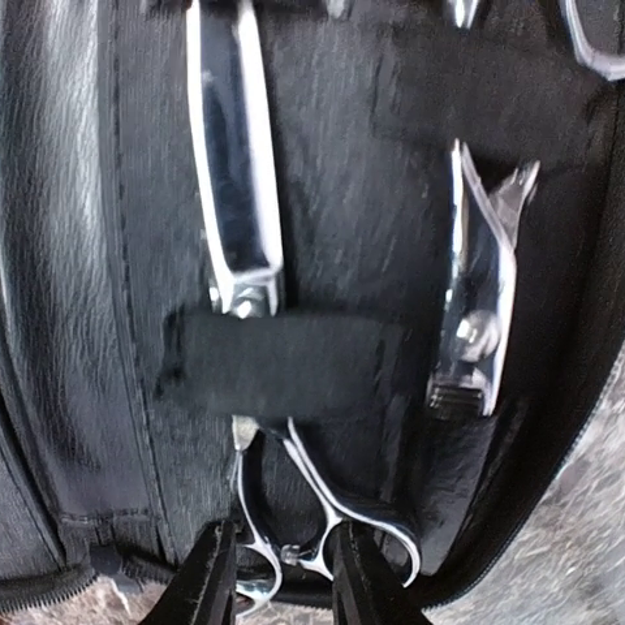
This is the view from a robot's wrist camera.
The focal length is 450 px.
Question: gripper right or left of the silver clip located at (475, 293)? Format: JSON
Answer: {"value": "left"}

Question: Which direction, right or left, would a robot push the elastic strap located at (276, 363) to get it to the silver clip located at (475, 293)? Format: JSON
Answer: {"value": "right"}

